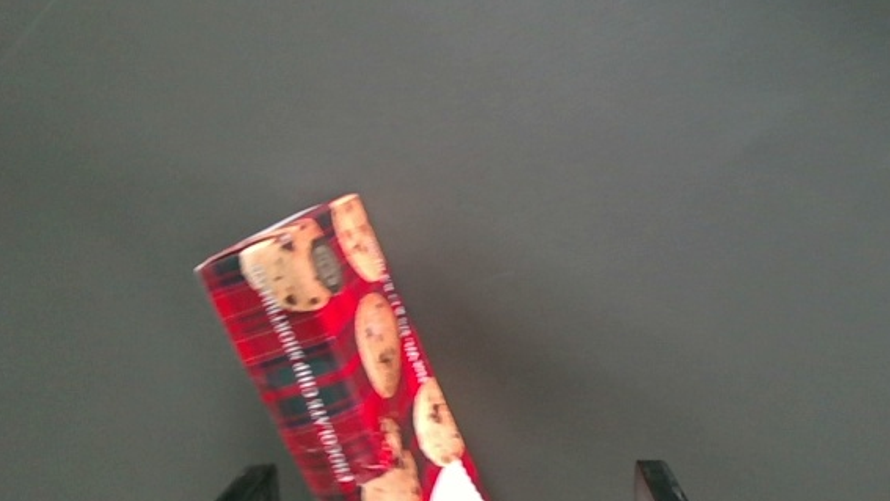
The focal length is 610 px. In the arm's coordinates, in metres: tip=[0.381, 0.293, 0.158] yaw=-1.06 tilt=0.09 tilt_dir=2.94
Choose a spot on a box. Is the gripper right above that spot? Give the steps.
Box: at (352, 387)
Going straight down, the gripper lands at: (489, 302)
Error right in the image ~ -0.048 m
Error up in the image ~ -0.011 m
Image right, in the arm's axes = (cos(yaw), sin(yaw)) = (cos(-1.06), sin(-1.06)) = (0.489, -0.872)
Image up, in the arm's axes = (-sin(yaw), cos(yaw)) = (0.872, 0.489)
Move = error right * image right + error up * image up = -0.048 * (0.489, -0.872) + (-0.011) * (0.872, 0.489) = (-0.033, 0.036) m
Goal = tip + move = (0.381, 0.293) + (-0.033, 0.036) = (0.348, 0.329) m
Distance to move = sqrt((-0.033)**2 + 0.036**2) = 0.049 m
Lined up (within 0.02 m)? 0.049 >= 0.02, so no
